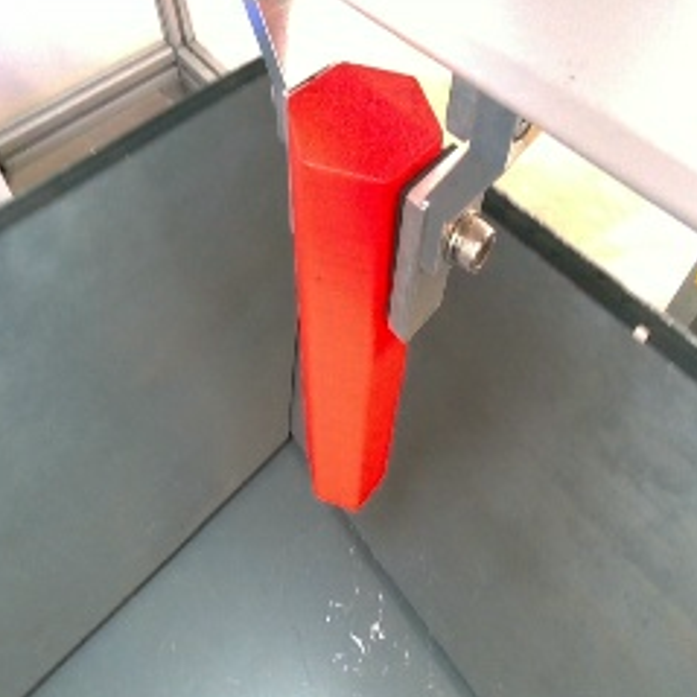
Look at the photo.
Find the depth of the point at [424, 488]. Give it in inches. 12.9
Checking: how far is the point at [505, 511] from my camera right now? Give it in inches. 11.7
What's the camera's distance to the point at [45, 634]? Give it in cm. 30.8
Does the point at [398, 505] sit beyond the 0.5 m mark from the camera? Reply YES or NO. NO.
